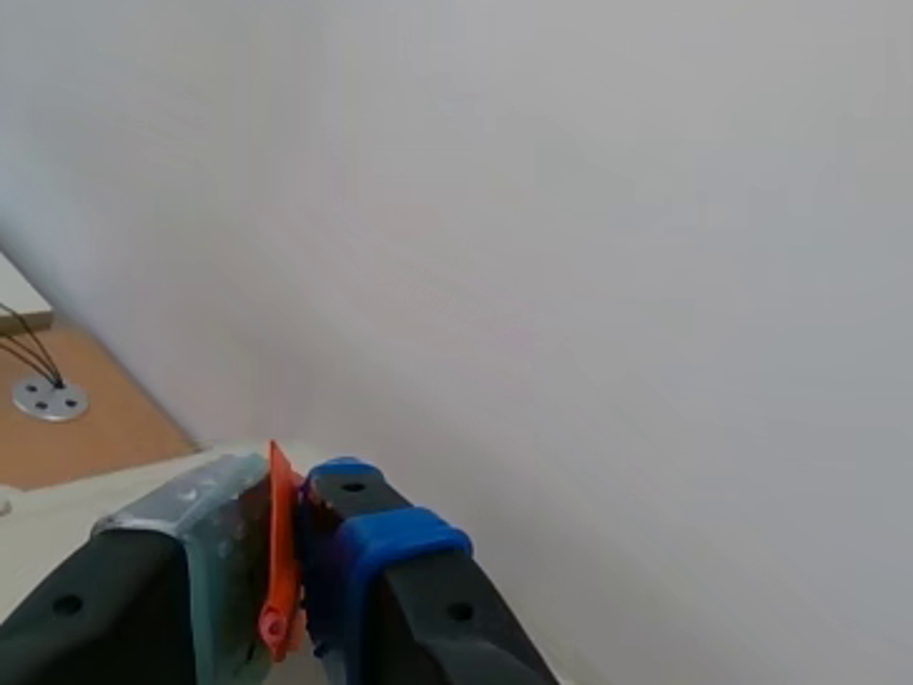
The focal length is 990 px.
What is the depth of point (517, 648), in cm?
8.6
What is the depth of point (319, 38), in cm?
77.0
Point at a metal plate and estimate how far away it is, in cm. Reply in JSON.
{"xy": [48, 402], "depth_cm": 97.8}
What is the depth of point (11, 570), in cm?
49.9
